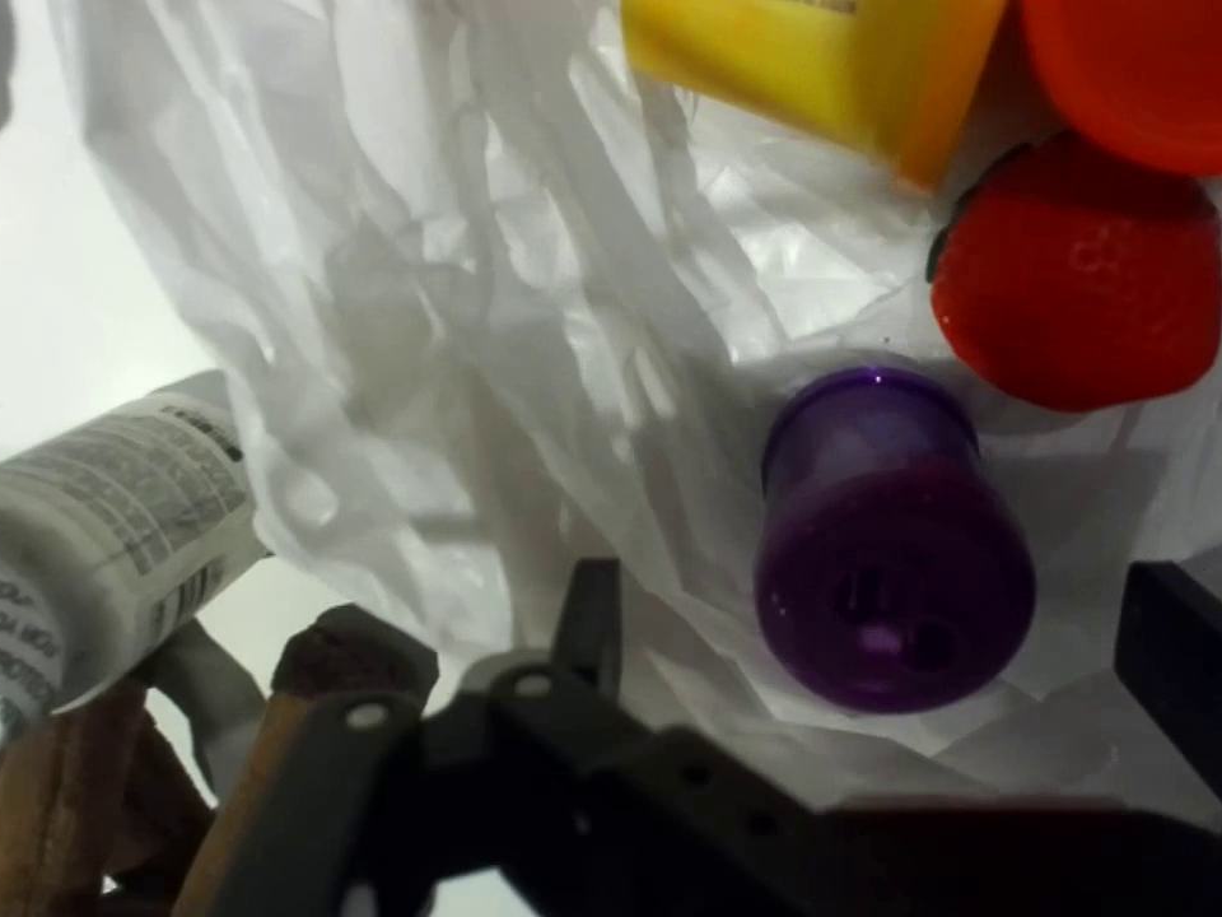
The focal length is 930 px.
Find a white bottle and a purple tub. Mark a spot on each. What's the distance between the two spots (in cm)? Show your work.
White bottle: at (120, 536), depth: about 17.3 cm
Purple tub: at (895, 586), depth: about 15.1 cm
Gap across the image: about 13.9 cm
Depth gap = 17.3 - 15.1 = 2.2 cm
Distance = sqrt(gap across the image^2 + depth gap^2) = sqrt(13.9^2 + 2.2^2) = 14.1 cm
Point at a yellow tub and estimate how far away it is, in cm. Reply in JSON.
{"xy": [814, 65], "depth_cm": 13.6}
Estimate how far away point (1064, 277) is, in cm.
14.4
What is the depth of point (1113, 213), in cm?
14.0
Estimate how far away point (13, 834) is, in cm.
20.1
